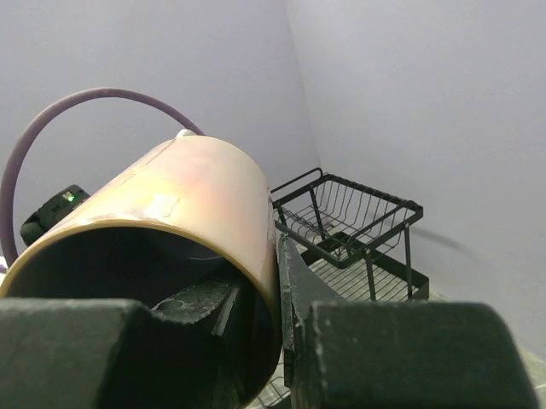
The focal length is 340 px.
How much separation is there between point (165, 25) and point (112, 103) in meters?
0.20

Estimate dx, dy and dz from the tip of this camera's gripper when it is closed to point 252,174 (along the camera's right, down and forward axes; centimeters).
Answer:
(-0.8, -3.3, 1.5)

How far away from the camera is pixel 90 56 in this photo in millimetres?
661

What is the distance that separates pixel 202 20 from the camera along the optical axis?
28.88 inches

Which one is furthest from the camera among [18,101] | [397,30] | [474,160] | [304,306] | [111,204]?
[18,101]

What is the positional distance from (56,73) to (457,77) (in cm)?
72.1

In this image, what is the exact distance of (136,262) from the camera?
0.524 ft

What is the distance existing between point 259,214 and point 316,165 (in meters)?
0.88

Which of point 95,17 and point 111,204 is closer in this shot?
point 111,204

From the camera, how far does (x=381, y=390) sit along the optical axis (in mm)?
29

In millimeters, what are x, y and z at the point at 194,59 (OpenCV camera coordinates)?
(-191, -324, 751)

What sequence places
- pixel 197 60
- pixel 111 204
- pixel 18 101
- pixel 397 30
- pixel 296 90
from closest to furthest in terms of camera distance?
pixel 111 204
pixel 397 30
pixel 18 101
pixel 197 60
pixel 296 90

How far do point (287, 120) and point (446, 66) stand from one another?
0.46 metres

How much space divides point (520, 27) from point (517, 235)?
0.968ft

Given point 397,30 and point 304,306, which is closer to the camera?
point 304,306

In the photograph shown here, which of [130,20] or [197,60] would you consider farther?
[197,60]

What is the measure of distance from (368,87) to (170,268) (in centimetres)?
62.3

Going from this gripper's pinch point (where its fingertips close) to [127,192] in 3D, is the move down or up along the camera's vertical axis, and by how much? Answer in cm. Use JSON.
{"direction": "up", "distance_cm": 2.2}

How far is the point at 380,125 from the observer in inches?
27.34

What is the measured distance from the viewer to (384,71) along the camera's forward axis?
2.058 feet

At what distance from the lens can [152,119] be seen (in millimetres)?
752

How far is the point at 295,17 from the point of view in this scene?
802 millimetres

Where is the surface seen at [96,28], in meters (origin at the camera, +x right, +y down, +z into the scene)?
(-0.359, -0.343, 0.652)

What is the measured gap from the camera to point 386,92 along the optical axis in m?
0.64

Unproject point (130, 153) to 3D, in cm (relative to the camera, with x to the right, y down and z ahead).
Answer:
(-33.8, -11.1, 75.4)

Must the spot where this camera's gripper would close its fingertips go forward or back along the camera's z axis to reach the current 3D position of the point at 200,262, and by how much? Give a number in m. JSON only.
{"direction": "forward", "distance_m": 0.033}

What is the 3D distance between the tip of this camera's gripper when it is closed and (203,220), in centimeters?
5.1
